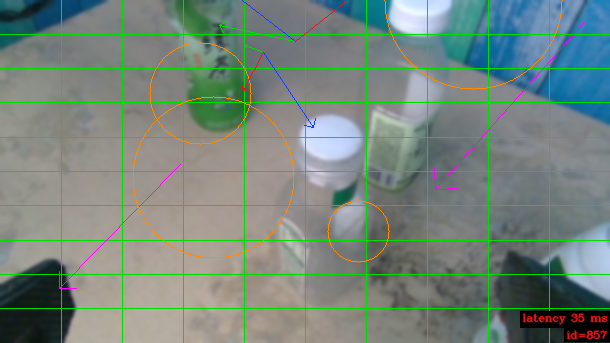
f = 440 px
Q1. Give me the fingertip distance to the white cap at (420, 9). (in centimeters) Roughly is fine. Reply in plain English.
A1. 24 cm in a straight line.

